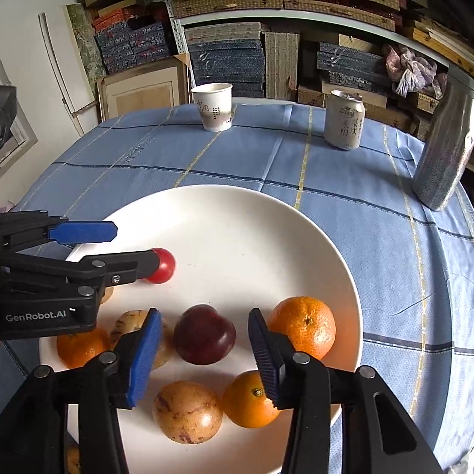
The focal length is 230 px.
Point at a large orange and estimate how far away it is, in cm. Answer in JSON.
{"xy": [304, 326], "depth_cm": 12.1}
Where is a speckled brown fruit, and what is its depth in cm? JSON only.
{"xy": [187, 411], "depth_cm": 10.8}
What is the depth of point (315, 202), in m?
0.239
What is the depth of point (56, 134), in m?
1.033
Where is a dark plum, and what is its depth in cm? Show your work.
Position in the image: (204, 334)
Edges: (179, 318), (225, 356)
Span in pixels = sqrt((225 - 179)**2 + (356 - 318)**2) = 60 px
Physical span ~ 3.6 cm
Distance = focal length * physical span / span in pixels = 230 * 3.6 / 60 = 13.8 cm
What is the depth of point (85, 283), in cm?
9.7
